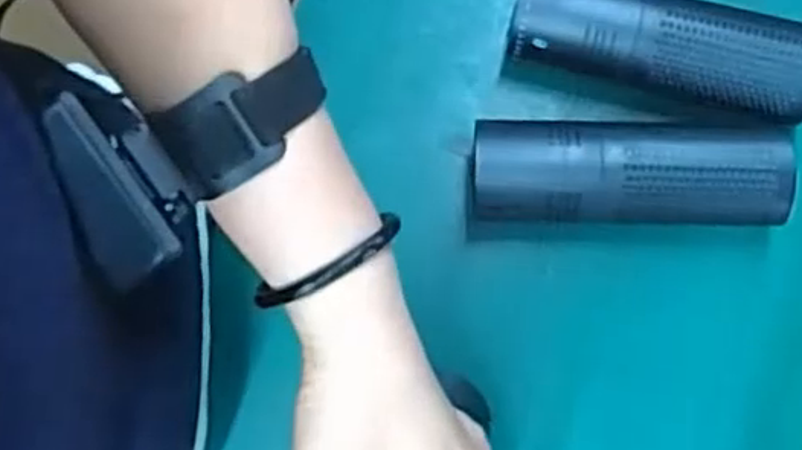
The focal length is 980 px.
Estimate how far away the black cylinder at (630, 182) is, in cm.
52.0
